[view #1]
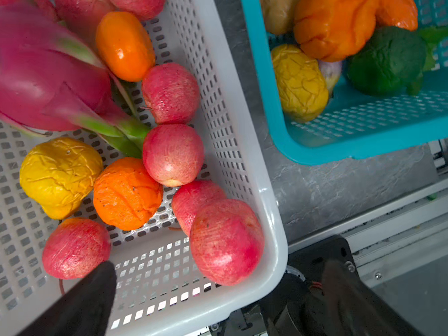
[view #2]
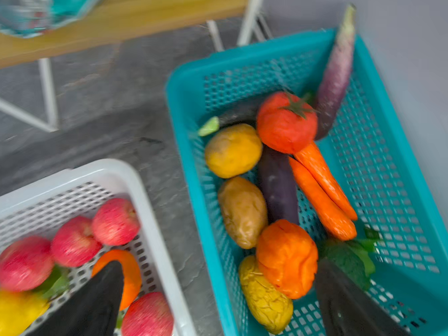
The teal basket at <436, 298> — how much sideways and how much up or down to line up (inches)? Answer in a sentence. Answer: To line the gripper up with the teal basket at <436, 298>, it should move 9.9 inches to the right and 7.0 inches down.
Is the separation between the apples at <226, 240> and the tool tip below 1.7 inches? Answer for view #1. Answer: no
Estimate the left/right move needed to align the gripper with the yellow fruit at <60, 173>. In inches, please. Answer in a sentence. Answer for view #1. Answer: Measured left/right from the fingertips, the yellow fruit at <60, 173> sits 5.7 inches to the left.
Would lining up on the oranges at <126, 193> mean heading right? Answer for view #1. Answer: no
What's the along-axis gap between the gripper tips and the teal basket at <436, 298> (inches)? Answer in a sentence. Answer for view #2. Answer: The teal basket at <436, 298> lies ahead of the gripper tips, along the gripper axis, by 3.6 inches.
